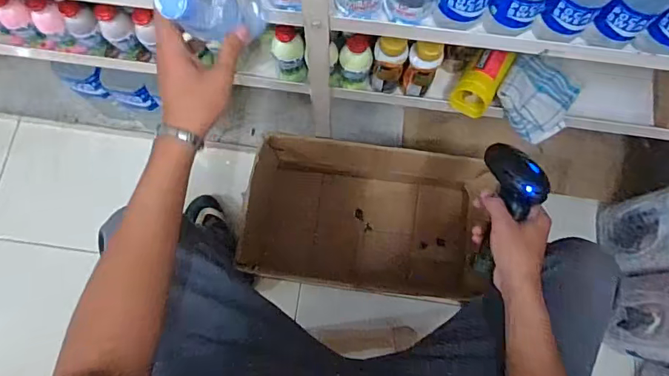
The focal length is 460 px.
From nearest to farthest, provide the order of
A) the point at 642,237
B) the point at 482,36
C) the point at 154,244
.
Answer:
the point at 154,244, the point at 482,36, the point at 642,237

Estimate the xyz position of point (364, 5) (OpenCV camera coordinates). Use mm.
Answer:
(37, -228, 569)

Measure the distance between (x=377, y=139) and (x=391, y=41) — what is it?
20.26 inches

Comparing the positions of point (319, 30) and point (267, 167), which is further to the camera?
point (267, 167)

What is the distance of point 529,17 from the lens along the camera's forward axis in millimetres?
541

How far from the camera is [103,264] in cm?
41.7

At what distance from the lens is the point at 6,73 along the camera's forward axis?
1.11m

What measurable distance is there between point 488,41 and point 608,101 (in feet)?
1.21

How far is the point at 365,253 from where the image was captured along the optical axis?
1.16 m

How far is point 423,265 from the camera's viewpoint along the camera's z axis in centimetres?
115.1

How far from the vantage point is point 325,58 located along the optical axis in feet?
2.19

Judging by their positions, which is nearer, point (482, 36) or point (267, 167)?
point (482, 36)

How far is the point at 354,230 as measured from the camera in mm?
1150

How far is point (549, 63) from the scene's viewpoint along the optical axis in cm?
79.2

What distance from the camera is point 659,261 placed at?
912 millimetres

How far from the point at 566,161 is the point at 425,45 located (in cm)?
63.4

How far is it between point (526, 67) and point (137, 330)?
69.9 cm

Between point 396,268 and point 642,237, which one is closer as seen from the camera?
point 642,237

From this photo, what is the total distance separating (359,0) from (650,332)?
867mm

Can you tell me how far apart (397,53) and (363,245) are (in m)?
0.59

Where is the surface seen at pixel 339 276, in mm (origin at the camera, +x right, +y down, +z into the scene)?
(13, 223, 1148)

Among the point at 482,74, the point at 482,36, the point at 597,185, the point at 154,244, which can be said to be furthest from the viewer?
the point at 597,185

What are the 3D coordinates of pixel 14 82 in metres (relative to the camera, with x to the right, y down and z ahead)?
(-0.792, -0.261, 1.131)
